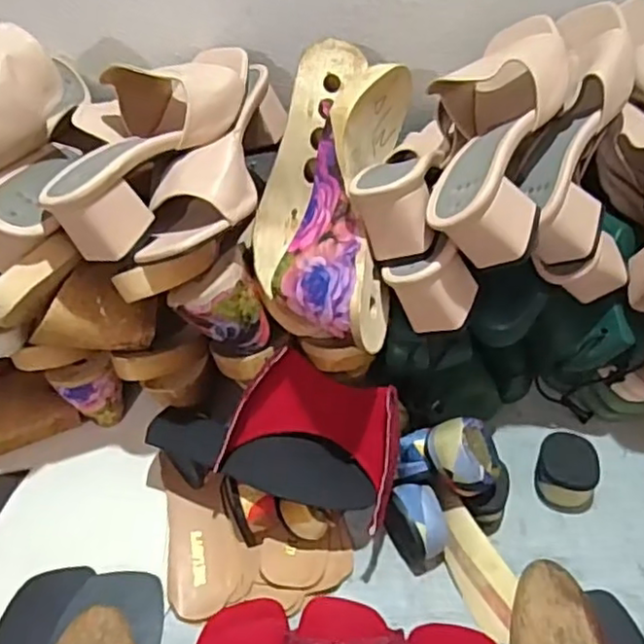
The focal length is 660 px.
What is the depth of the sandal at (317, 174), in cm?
53.7
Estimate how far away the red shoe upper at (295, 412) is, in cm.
53.8
